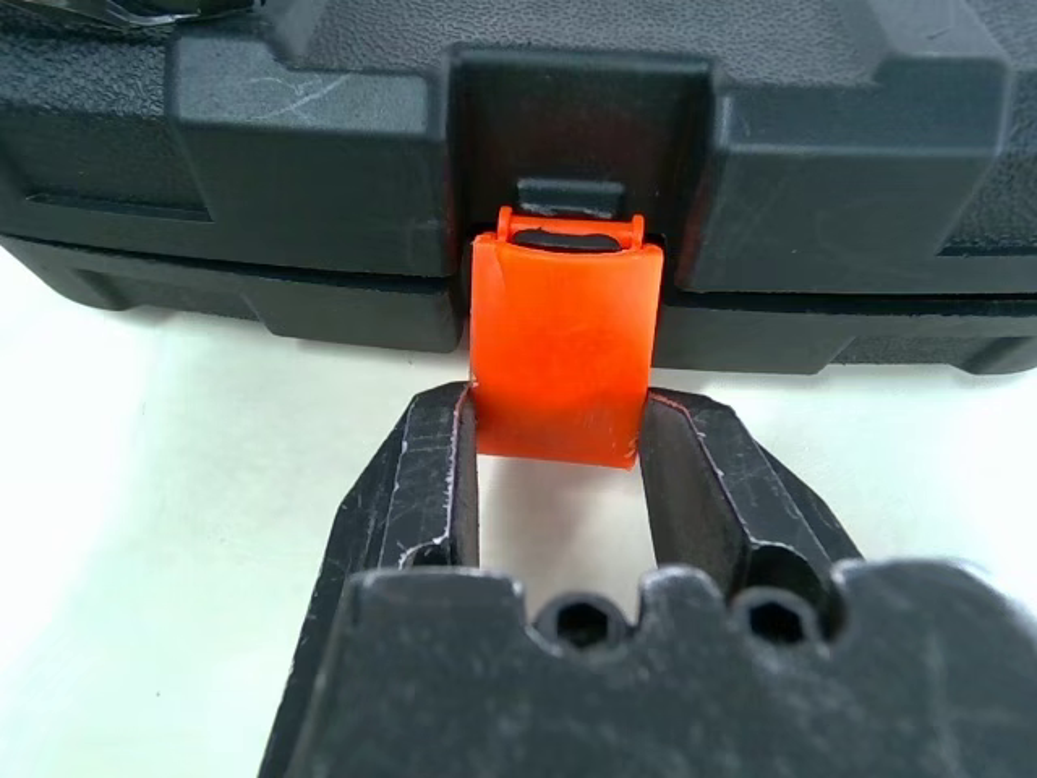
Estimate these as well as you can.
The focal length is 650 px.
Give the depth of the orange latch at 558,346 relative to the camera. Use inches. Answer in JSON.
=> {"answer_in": 3.6}
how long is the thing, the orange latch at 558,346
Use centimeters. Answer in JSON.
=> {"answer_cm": 3.7}
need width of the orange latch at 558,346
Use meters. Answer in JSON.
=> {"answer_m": 0.026}
